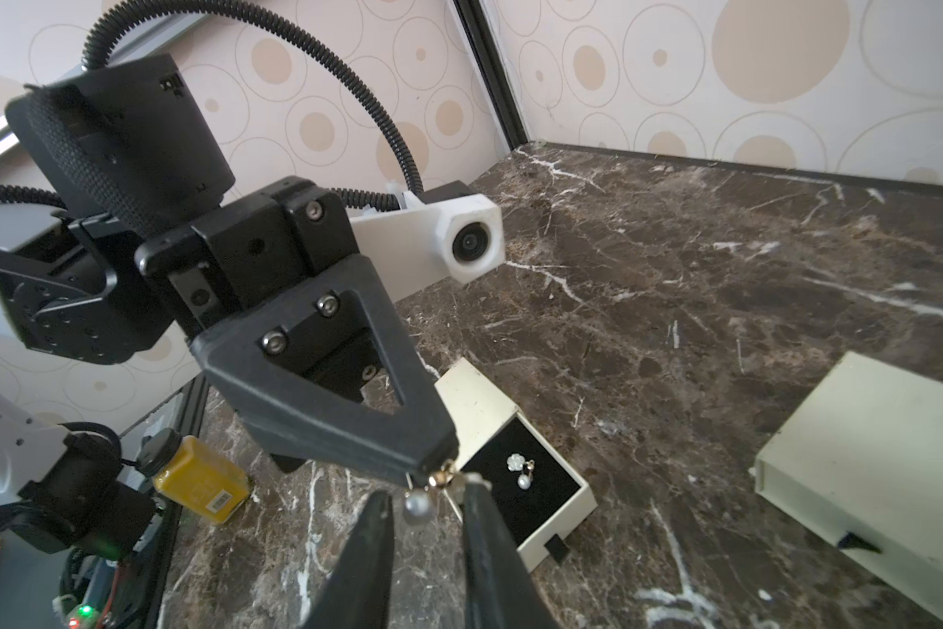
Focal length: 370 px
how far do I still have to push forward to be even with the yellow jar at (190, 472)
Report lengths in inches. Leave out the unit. 7.5
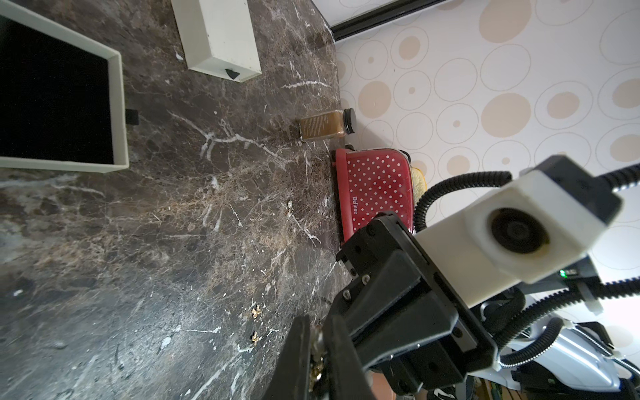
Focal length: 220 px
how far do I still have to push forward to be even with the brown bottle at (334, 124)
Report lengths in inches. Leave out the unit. 14.3
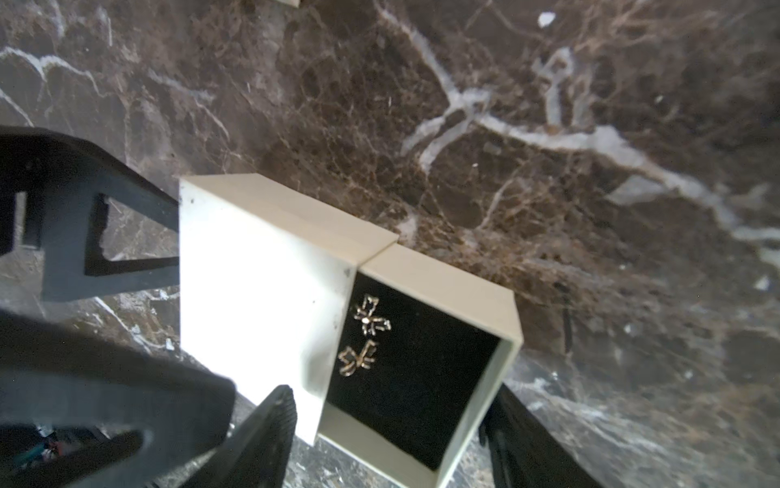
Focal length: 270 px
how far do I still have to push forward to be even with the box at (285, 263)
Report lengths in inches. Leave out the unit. 0.6
